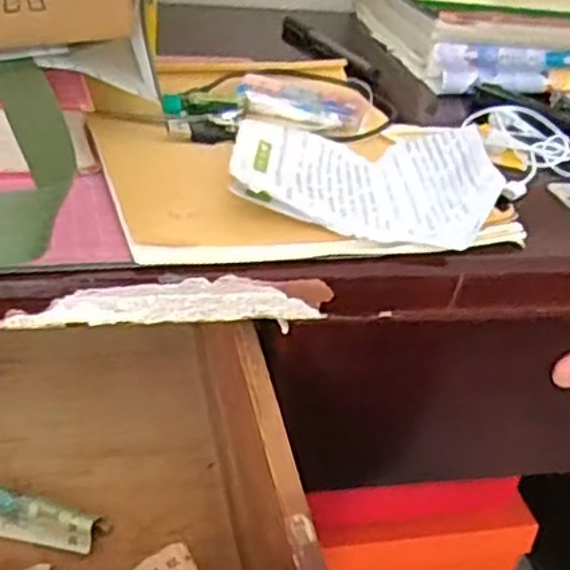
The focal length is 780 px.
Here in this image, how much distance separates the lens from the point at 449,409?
1.019 m

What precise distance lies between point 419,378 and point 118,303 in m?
0.739

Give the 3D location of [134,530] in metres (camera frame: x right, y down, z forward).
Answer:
(-0.081, 0.132, 0.411)

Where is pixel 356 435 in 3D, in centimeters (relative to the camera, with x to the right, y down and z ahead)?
(9.9, 20.9, 106.5)

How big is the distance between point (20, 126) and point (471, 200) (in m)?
0.205

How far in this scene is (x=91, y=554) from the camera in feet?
1.305

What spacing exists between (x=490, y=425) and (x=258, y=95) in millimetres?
639

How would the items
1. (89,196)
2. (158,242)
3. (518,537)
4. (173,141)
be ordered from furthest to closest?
(518,537) → (173,141) → (89,196) → (158,242)

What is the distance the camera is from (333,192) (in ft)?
1.305

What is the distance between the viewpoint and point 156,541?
1.336 feet

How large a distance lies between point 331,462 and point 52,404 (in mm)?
649

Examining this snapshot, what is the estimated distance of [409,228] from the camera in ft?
1.252

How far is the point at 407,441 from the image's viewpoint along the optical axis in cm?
104.3

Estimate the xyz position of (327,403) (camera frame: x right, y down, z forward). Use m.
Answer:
(0.059, 0.164, 1.067)

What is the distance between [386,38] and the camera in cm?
69.2

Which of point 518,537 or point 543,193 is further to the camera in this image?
point 518,537

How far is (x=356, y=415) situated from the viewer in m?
1.060

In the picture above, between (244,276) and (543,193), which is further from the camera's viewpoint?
(543,193)

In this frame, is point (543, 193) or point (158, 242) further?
point (543, 193)

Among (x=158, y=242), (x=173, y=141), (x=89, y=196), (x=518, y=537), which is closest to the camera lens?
(x=158, y=242)

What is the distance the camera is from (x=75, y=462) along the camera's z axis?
445 millimetres

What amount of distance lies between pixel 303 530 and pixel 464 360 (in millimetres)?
746

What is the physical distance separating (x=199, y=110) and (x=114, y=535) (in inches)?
9.87
